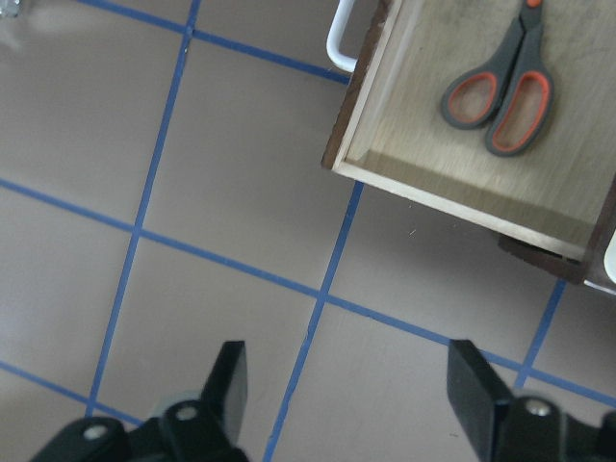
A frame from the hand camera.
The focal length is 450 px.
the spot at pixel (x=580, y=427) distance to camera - 10.7 centimeters
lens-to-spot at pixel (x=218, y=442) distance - 9.3 centimeters
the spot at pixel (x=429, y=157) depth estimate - 36.6 centimeters
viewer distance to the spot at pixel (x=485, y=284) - 48.2 centimeters
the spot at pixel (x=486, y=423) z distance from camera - 11.8 centimeters
